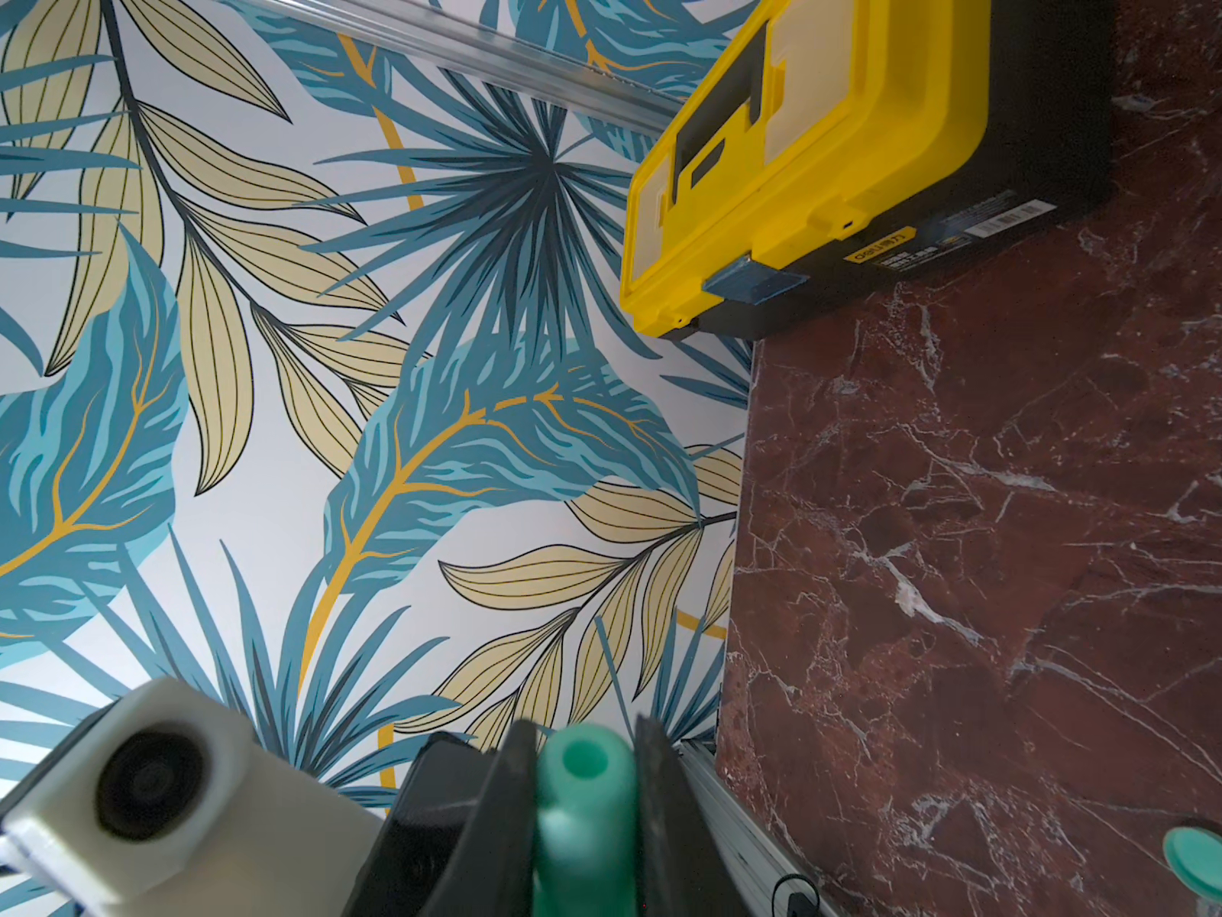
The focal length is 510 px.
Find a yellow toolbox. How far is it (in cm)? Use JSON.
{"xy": [813, 158], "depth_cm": 28.7}
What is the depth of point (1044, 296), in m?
0.331
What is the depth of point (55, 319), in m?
0.456
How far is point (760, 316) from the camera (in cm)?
50.5
